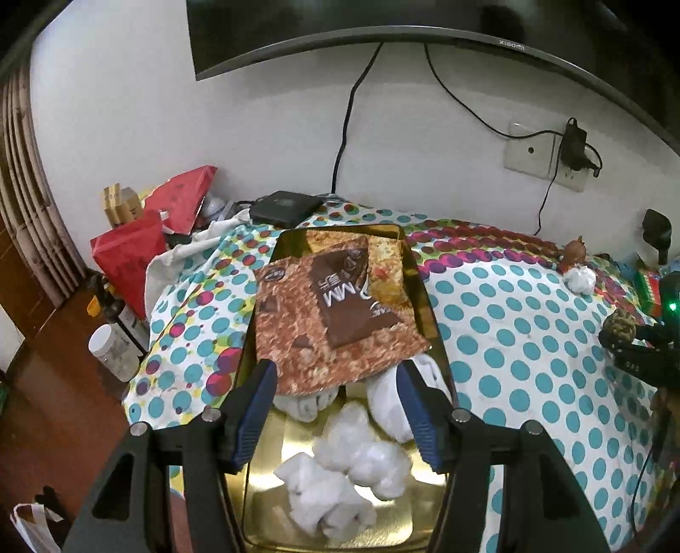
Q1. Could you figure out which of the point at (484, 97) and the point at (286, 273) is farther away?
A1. the point at (484, 97)

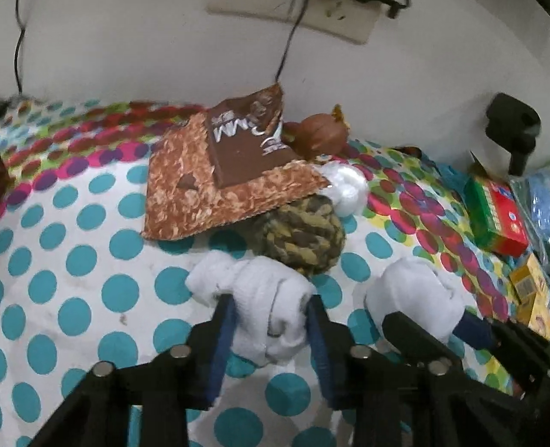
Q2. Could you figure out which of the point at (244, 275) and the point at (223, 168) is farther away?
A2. the point at (223, 168)

